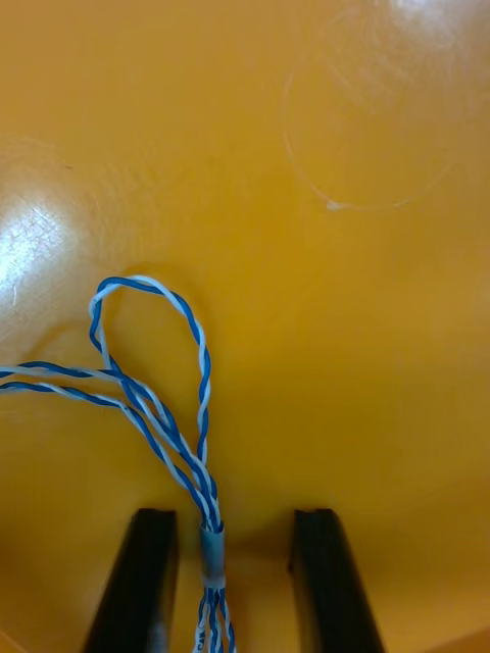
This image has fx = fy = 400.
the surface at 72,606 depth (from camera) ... 11.1 cm
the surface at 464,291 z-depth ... 7.8 cm
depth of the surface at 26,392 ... 8.8 cm
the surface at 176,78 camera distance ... 6.7 cm
